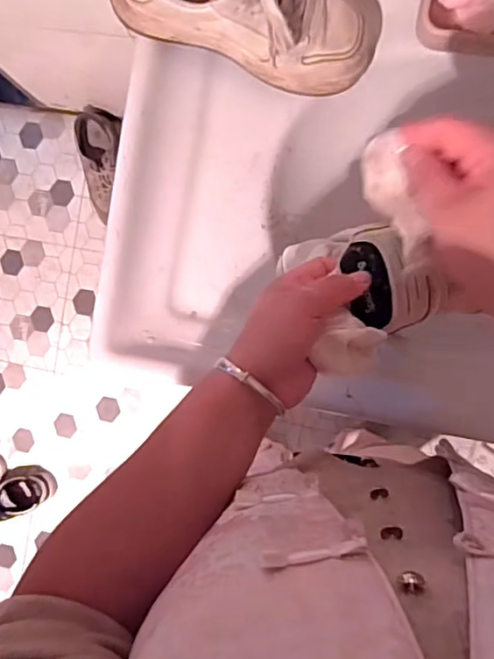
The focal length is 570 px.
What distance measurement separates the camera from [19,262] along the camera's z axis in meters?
1.351

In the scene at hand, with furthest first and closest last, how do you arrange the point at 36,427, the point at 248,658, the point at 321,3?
the point at 36,427
the point at 321,3
the point at 248,658

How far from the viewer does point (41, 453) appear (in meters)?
1.328

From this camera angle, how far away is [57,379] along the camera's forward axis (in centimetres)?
133.7

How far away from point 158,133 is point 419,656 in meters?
0.498

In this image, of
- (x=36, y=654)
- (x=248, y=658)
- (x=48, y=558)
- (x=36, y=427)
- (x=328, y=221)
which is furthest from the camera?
(x=36, y=427)

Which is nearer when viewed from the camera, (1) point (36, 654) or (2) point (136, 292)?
(1) point (36, 654)

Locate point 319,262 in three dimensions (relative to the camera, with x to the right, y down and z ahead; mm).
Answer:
(50, -45, 406)

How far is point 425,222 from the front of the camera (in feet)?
1.078

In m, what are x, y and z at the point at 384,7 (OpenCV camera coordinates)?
(0.127, -0.300, 0.566)

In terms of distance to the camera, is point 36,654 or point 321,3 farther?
point 321,3

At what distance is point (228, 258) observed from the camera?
22.93 inches

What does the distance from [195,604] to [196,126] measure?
47.6 cm

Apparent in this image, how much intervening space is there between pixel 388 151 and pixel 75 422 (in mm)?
1148

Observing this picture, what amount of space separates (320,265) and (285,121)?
0.237 m

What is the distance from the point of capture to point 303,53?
1.704ft

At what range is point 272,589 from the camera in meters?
0.220

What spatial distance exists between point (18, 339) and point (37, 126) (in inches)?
19.94

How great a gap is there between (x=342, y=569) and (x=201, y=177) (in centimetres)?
43.9

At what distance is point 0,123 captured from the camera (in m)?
1.362

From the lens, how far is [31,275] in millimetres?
1345

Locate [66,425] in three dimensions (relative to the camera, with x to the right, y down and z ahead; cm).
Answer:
(-44.0, 23.6, 133.3)

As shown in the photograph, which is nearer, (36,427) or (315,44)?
(315,44)
